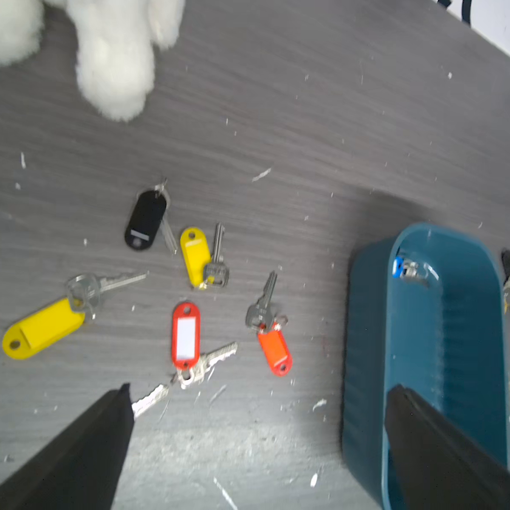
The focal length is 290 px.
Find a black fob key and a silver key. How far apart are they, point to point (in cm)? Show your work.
Black fob key: at (151, 202), depth ~ 23.0 cm
Silver key: at (259, 312), depth ~ 25.9 cm
Offset across the image ~ 12.5 cm
Depth offset = 25.9 - 23.0 = 2.9 cm
Distance = sqrt(offset across the image**2 + depth offset**2) = sqrt(12.5**2 + 2.9**2) = 12.8 cm
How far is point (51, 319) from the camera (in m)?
0.196
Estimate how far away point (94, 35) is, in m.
0.188
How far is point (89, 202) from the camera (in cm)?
21.8
